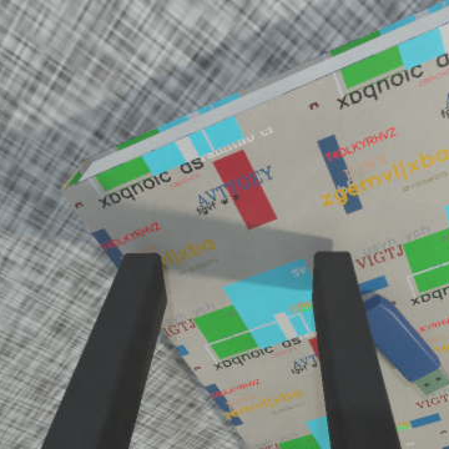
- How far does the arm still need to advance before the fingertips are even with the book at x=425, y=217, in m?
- 0.006 m in the pointing direction.
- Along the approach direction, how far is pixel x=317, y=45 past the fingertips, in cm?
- 3.3 cm from the fingertips.
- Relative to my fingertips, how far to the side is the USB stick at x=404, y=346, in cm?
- Maybe 6.1 cm right.
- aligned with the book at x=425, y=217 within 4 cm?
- no
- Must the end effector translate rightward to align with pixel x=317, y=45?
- yes
